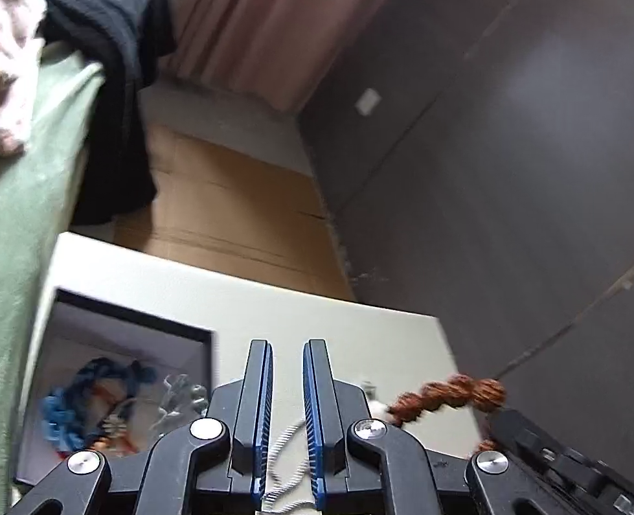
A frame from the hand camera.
Tell me the distance from the viewpoint to the surface at x=414, y=302.
[a] 148.0 in [b] 75.1 in [c] 38.1 in [d] 291.4 in
c
For this image, is the dark panelled wall seen at x=541, y=187 less than 10 in away from the camera?
[a] Yes [b] No
b
What's the distance to the black jewelry box seen at x=133, y=315 from the camera position?
[a] 4.9 in [b] 2.9 in [c] 8.4 in [d] 14.2 in
c
What's the distance to the white table seen at x=334, y=323 from the camera position?
[a] 23.3 in [b] 10.0 in [c] 6.6 in [d] 15.3 in
d
Do you think the surface at x=331, y=46 or the surface at x=552, y=29 is closer to the camera?
[a] the surface at x=331, y=46 [b] the surface at x=552, y=29
b
Who's farther from the camera here, the surface at x=335, y=490 or the surface at x=464, y=212?
[a] the surface at x=464, y=212 [b] the surface at x=335, y=490
a
